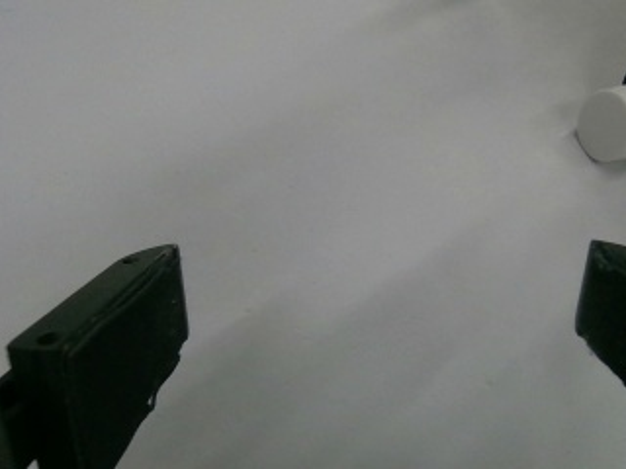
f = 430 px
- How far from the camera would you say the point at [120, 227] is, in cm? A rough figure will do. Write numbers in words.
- fourteen centimetres
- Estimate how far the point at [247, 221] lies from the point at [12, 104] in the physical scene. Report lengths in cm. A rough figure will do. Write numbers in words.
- eleven centimetres
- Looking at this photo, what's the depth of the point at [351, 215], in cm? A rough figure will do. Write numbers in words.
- fourteen centimetres
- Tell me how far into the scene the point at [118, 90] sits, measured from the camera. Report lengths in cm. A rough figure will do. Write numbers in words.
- seventeen centimetres
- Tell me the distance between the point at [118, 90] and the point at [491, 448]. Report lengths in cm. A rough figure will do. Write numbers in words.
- eighteen centimetres
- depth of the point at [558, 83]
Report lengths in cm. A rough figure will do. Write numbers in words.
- eighteen centimetres
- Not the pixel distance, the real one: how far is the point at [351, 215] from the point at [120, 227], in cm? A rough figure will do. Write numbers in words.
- eight centimetres
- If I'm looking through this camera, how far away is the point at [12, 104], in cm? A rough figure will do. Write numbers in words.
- seventeen centimetres
